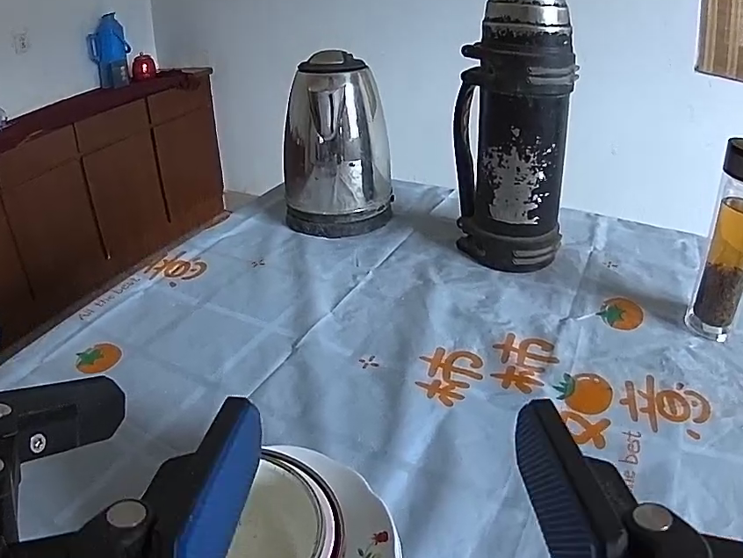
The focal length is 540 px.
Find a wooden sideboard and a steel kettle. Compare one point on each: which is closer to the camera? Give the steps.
Wooden sideboard: pixel (20, 221), depth ≈ 175.4 cm
Steel kettle: pixel (337, 141), depth ≈ 71.3 cm
Depths: 71.3 < 175.4
Closer: steel kettle
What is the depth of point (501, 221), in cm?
64.2
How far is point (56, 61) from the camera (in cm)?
210.5
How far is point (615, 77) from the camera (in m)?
1.654
